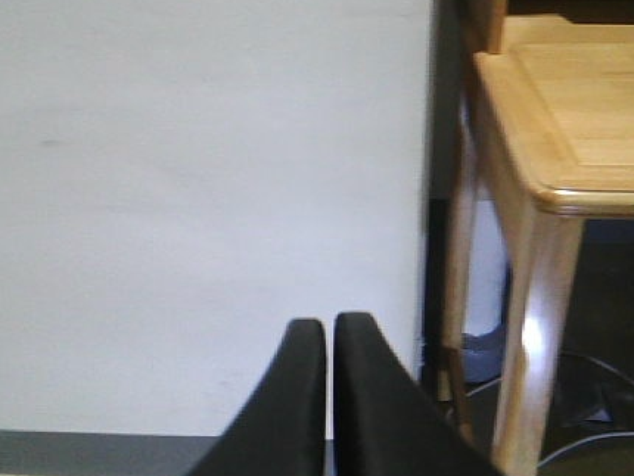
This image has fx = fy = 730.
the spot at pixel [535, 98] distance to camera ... 690 millimeters
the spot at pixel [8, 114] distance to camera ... 864 millimeters
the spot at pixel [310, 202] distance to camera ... 904 millimeters
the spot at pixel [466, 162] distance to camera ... 1006 millimeters
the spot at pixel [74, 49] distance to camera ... 813 millimeters
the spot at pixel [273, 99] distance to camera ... 831 millimeters
